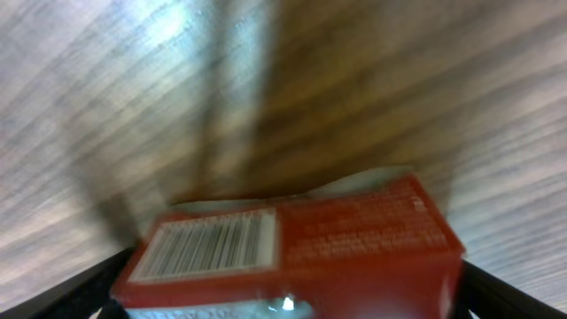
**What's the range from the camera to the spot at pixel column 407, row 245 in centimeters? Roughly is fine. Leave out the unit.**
6

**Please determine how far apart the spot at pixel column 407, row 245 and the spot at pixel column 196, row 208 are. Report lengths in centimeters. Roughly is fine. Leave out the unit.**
6

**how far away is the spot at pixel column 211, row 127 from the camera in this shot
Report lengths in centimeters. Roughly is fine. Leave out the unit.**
7

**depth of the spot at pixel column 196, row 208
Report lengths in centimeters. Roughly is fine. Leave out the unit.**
8

